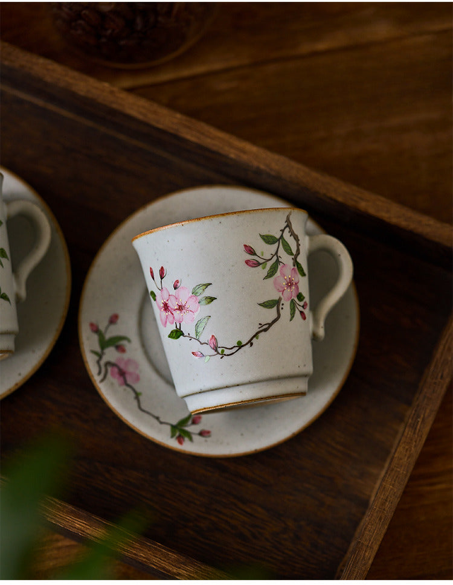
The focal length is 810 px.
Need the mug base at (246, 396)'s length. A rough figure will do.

6 cm

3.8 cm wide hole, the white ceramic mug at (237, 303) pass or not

No

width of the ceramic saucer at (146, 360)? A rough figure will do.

14 cm

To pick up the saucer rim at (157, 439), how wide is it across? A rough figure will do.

15 cm

